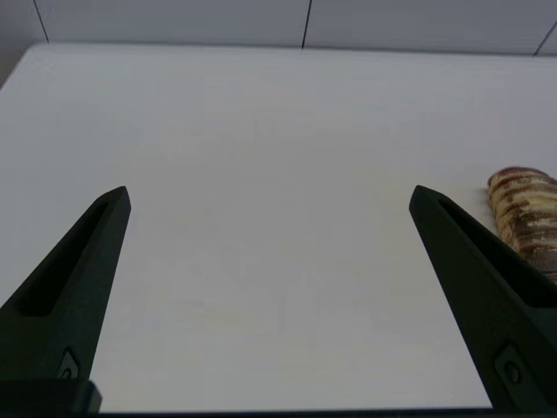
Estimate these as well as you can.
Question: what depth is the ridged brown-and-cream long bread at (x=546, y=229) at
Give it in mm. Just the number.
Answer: 349

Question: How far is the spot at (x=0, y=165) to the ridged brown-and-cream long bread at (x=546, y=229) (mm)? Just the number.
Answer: 539

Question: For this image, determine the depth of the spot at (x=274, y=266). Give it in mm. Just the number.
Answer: 338

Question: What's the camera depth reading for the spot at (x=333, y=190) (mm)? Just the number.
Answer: 411

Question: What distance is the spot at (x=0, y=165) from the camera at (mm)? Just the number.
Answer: 377

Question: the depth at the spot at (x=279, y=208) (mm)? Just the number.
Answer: 385

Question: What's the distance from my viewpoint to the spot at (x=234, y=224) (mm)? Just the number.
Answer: 363

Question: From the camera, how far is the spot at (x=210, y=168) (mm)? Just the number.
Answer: 411

